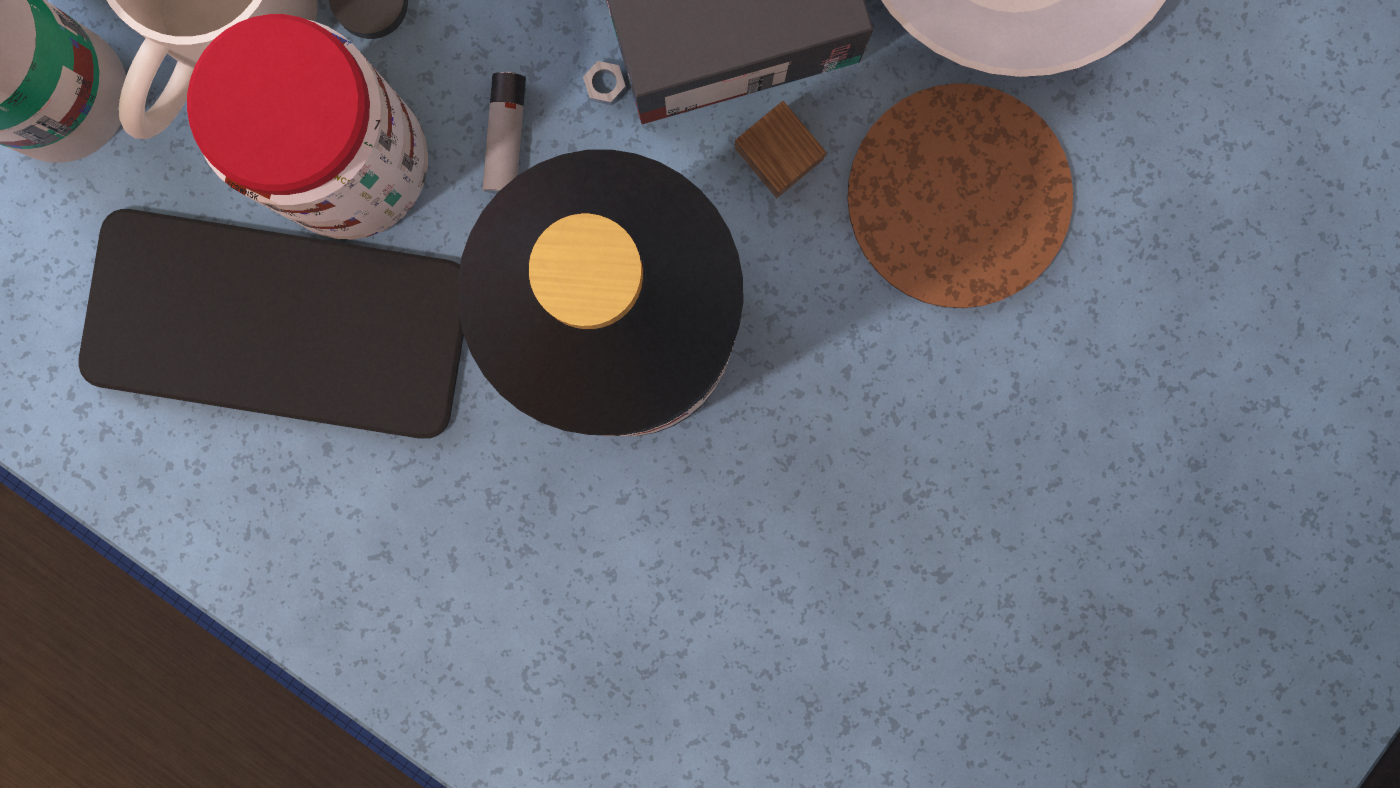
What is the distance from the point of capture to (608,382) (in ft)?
1.85

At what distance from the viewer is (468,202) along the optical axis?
828 mm

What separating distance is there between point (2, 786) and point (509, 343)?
0.59m

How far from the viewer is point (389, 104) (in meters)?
0.73

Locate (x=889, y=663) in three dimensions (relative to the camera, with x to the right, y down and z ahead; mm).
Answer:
(81, 115, 824)

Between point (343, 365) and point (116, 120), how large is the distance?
0.467 ft

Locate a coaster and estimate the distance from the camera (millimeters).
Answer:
[960,195], 824 millimeters

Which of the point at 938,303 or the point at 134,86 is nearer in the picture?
the point at 134,86

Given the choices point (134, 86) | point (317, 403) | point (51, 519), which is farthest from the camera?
point (51, 519)

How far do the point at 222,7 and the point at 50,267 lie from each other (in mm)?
133

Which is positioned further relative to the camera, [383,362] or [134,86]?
[383,362]

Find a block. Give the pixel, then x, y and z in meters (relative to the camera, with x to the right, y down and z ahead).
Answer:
(779, 149), at (0.033, -0.102, 0.806)

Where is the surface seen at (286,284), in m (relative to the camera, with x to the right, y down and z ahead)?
(-0.175, -0.046, 0.819)

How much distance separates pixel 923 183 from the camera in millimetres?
824

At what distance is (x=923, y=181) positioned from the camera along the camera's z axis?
0.82m

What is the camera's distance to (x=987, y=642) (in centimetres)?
82.4

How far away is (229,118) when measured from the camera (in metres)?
0.68

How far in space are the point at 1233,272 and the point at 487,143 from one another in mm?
322

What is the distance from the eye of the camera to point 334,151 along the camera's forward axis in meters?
0.68
